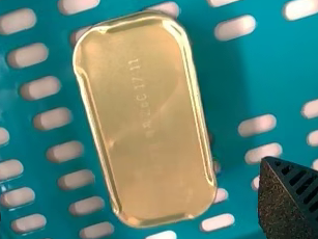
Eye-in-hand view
Q1. Measure the width of the can at (x=146, y=118) from the image. No need to be exact.
A1. It's about 2 inches across.

Q2. Can u tell how long the can at (x=146, y=118) is
No need to be exact.
A2. 4 inches, roughly.

